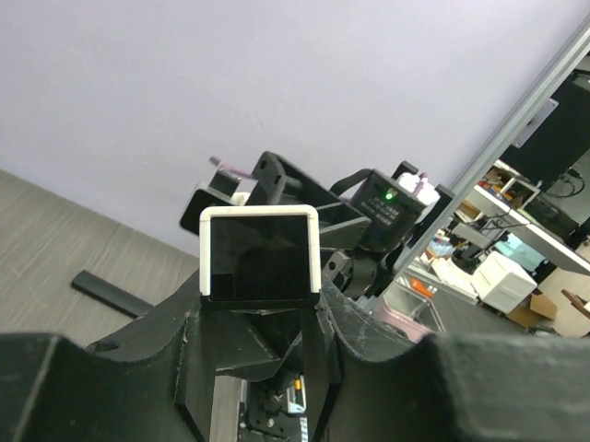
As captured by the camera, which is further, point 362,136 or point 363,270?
point 362,136

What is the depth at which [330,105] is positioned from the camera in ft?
2.544

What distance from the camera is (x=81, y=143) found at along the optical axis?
0.754m

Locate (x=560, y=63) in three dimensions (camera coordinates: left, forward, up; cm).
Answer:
(-48.5, 76.0, 28.8)

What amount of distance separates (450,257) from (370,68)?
1.002m

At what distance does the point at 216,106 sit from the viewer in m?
0.753

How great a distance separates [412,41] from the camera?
0.740 meters

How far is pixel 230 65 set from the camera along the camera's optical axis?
725 mm

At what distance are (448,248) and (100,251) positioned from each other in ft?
4.019

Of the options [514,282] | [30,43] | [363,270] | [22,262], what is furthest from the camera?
[514,282]

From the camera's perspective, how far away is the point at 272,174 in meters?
0.278

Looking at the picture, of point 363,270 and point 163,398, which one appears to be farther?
point 363,270

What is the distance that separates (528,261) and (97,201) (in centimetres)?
468.2

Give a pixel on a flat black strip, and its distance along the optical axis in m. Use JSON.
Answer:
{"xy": [110, 293], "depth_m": 0.627}

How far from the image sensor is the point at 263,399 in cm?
62.2

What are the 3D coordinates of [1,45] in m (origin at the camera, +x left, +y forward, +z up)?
(0.526, 0.670, 0.315)

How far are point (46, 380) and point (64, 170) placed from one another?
867 mm

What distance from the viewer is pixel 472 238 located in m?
1.056
